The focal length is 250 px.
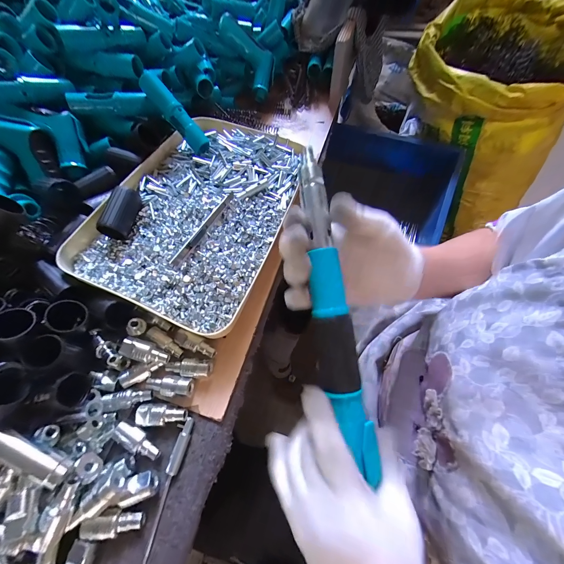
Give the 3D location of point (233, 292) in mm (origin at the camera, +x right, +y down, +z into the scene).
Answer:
(-55, 12, 291)

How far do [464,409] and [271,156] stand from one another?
0.39 meters

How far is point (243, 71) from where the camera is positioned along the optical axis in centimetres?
53.6

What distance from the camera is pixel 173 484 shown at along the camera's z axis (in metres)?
0.26

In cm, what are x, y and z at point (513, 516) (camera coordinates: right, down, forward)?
(14.8, 15.1, 16.4)

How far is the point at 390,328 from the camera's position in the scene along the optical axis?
1.331ft

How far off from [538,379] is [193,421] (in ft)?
1.01

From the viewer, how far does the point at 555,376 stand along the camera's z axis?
6.83 inches

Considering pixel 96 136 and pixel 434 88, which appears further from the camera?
pixel 434 88

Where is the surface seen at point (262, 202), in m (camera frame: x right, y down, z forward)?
(-0.027, -0.111, 0.356)

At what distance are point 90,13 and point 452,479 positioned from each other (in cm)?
73.9

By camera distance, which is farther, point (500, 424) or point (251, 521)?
point (251, 521)

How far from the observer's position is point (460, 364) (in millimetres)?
220

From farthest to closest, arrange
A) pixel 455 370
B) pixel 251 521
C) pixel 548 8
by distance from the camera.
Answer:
pixel 548 8 → pixel 251 521 → pixel 455 370

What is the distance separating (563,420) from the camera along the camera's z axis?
168 mm

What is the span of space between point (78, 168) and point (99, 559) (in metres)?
0.46

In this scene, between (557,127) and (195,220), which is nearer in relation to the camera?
(195,220)

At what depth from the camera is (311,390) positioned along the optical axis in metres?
0.20

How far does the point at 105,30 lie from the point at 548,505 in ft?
2.37

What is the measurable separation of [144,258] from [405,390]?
35.2cm

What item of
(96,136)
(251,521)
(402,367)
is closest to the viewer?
(402,367)

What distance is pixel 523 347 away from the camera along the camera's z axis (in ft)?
0.62

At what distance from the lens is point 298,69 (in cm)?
58.6
